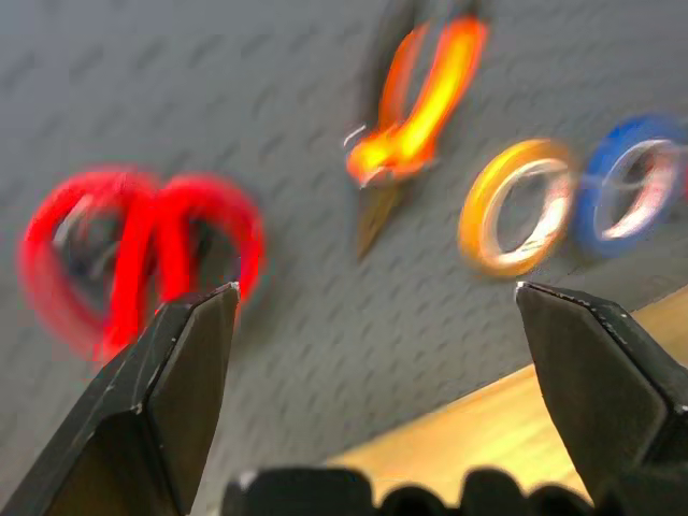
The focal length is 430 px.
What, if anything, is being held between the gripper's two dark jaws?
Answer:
Nothing
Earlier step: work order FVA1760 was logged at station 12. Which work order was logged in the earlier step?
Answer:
The work order logged was FVA1760.
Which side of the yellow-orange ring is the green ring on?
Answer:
The ring beside the yellow-orange one is blue, not green, and it is on the right.
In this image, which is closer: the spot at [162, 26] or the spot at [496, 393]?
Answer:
spot at [162, 26]
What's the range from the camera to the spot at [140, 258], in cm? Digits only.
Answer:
18.1
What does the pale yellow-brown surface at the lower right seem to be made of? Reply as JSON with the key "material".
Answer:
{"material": "wood"}
